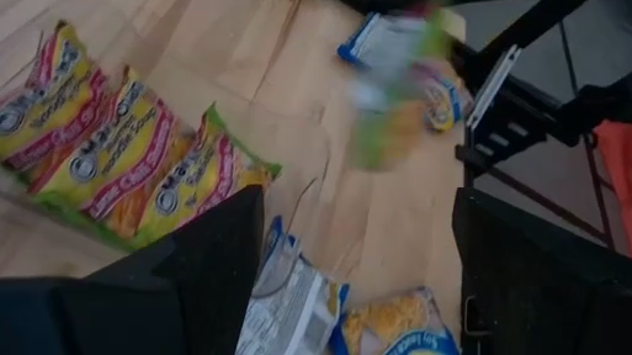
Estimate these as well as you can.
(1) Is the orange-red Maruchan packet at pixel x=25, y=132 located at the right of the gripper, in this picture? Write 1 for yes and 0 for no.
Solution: 0
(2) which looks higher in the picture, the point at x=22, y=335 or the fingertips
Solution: In the picture, the fingertips appear higher than the point at x=22, y=335.
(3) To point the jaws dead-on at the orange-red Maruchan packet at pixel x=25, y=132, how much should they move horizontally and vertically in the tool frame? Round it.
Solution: Move 22 cm left and 4 cm down.
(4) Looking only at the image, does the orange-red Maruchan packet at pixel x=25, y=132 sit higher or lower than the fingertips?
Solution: The orange-red Maruchan packet at pixel x=25, y=132 is higher in the image.
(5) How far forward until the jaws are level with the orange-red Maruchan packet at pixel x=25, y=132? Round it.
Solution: 17 cm along the approach axis.
